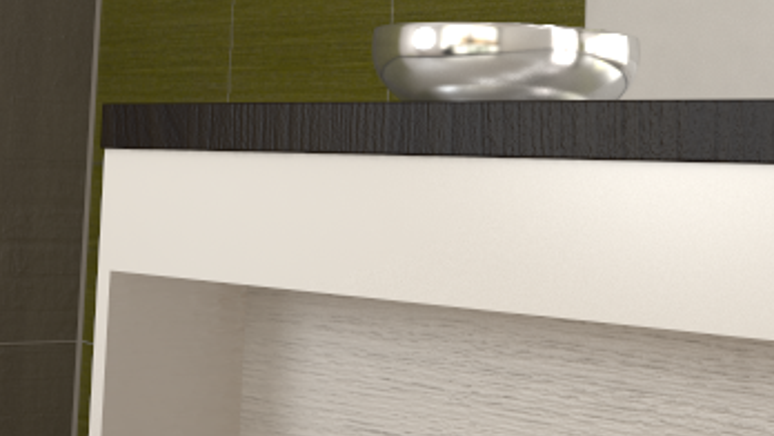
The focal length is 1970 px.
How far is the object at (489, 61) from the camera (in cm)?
231.3
